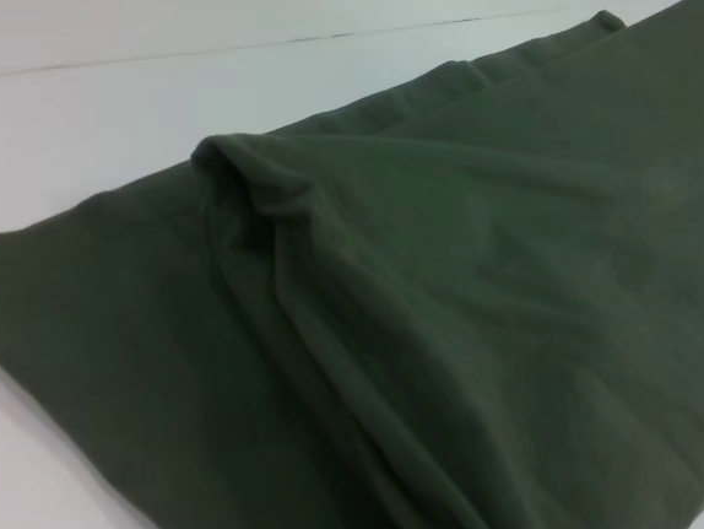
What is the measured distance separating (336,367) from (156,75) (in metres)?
0.200

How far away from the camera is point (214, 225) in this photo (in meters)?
0.298

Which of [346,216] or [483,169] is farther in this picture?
[483,169]

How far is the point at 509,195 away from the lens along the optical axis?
1.198 ft

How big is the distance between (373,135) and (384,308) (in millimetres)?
132

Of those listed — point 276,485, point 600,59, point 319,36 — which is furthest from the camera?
point 600,59

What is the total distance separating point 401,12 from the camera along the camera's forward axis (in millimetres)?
510

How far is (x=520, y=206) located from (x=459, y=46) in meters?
0.177

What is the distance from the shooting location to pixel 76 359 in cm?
23.6

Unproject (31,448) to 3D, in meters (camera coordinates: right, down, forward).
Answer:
(-0.090, 0.052, 0.210)

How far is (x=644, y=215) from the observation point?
1.261 feet

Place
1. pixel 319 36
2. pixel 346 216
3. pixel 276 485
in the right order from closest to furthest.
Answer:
pixel 276 485 < pixel 346 216 < pixel 319 36

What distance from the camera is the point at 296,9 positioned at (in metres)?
0.473

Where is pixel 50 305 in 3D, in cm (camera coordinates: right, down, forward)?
(-10.0, 1.3, 24.9)

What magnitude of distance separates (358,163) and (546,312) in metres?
0.110

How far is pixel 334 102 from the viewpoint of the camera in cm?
39.8

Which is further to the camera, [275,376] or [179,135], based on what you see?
[179,135]

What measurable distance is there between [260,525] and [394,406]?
0.061 metres

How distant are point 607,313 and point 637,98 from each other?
23.2 centimetres

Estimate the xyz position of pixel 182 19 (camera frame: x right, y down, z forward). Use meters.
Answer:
(-0.096, -0.139, 0.426)

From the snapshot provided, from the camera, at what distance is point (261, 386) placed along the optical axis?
0.246 metres

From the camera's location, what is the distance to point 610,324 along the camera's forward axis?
305mm

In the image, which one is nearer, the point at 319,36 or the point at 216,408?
the point at 216,408
